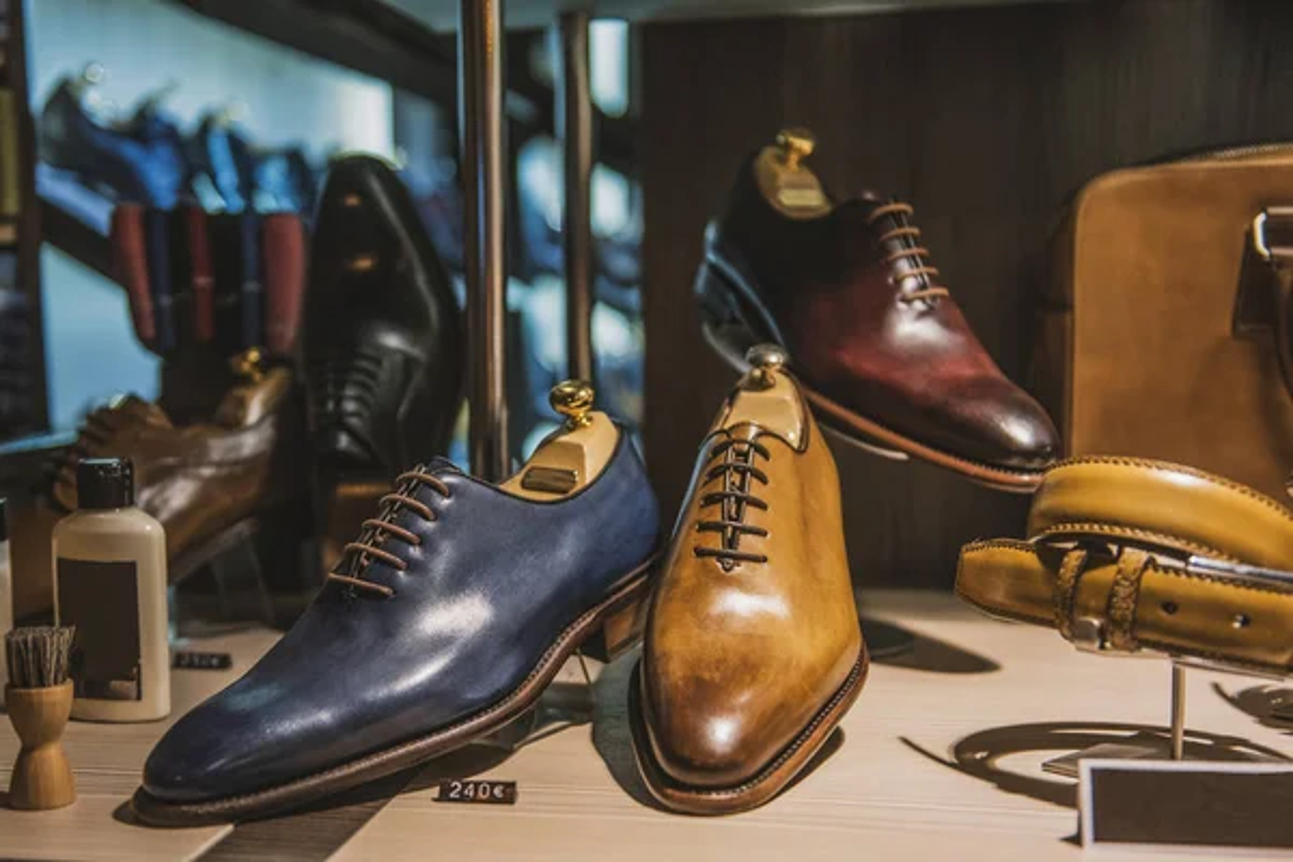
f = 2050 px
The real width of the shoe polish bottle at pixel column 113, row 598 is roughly 5.4 cm.
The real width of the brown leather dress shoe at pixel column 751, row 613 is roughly 9.4 cm.
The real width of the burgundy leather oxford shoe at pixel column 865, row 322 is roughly 10.2 cm.
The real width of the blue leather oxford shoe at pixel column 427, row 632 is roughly 10.7 cm.
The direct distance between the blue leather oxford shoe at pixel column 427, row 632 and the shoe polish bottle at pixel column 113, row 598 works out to 18.2 cm.
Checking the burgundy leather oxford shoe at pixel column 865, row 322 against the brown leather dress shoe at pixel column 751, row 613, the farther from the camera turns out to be the burgundy leather oxford shoe.
